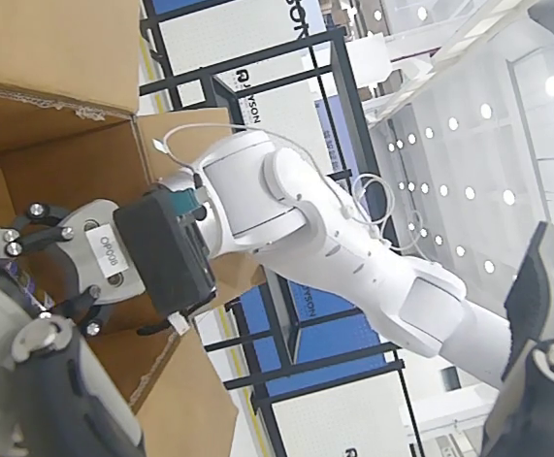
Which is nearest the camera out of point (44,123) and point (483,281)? point (44,123)
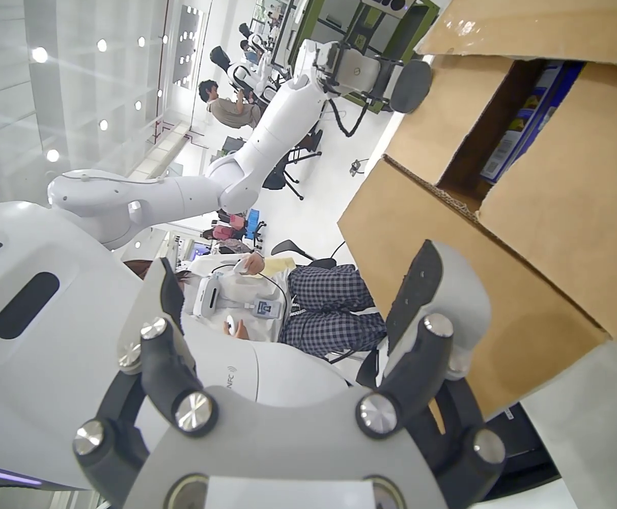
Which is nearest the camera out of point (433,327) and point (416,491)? point (416,491)
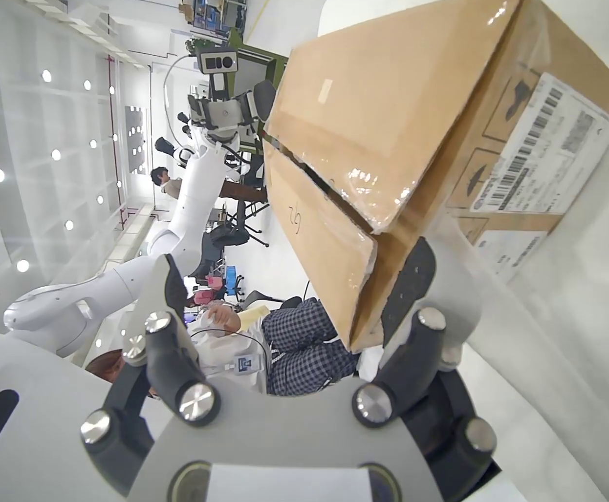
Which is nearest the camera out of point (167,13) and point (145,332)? point (145,332)
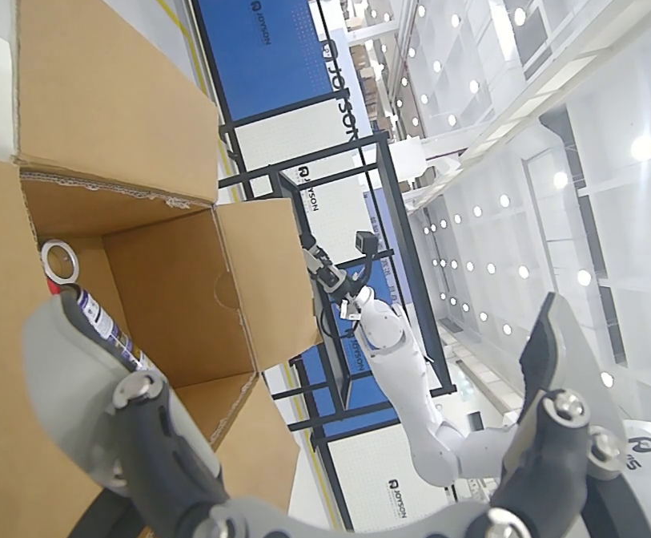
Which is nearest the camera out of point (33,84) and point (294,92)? point (33,84)
